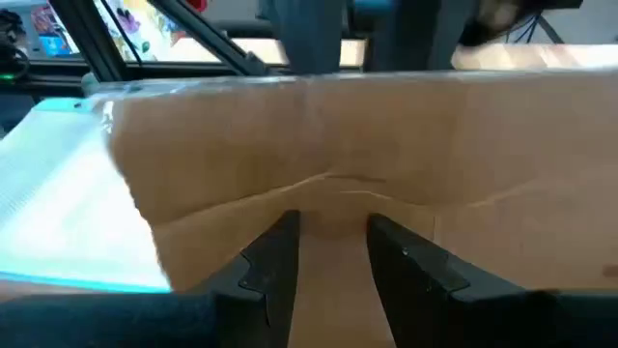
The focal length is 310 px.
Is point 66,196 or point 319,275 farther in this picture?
point 66,196

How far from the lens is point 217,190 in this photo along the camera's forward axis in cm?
11.3

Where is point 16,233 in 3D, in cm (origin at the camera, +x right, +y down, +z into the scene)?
(-26.7, 5.5, 28.8)

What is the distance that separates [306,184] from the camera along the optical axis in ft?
0.371

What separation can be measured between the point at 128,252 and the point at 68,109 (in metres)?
0.271

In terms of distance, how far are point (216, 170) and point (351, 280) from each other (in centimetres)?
6.7

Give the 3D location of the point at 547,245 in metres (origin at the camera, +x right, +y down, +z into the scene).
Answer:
(0.099, 0.029, 0.127)

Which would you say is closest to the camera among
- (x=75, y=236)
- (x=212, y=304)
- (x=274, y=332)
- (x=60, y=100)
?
(x=212, y=304)

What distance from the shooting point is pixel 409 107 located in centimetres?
10.4

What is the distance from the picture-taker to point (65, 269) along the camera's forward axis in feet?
0.859

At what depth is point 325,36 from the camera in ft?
0.315

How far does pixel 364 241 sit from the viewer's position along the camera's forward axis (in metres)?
0.120

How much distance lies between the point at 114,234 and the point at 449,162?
28.9 centimetres

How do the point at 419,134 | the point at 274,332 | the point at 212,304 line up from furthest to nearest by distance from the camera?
the point at 419,134
the point at 274,332
the point at 212,304

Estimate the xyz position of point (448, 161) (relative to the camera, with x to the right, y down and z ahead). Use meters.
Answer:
(0.052, -0.004, 0.112)

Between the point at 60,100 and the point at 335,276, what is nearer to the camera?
the point at 335,276

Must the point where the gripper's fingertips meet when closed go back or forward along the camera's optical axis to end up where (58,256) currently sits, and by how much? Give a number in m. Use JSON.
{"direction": "forward", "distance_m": 0.161}

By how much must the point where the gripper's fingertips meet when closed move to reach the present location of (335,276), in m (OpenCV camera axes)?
(0.001, 0.021, 0.013)

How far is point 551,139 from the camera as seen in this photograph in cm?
11.1

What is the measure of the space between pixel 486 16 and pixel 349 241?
5.45 inches

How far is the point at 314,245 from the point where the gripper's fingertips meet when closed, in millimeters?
15

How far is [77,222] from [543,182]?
35.6 centimetres

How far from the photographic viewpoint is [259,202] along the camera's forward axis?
11.5 cm

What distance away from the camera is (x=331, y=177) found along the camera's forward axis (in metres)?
0.112

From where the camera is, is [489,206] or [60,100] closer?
[489,206]

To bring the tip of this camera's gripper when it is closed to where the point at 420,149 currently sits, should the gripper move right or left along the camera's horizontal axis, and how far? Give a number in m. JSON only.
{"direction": "right", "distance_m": 0.030}

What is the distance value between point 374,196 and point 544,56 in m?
0.516
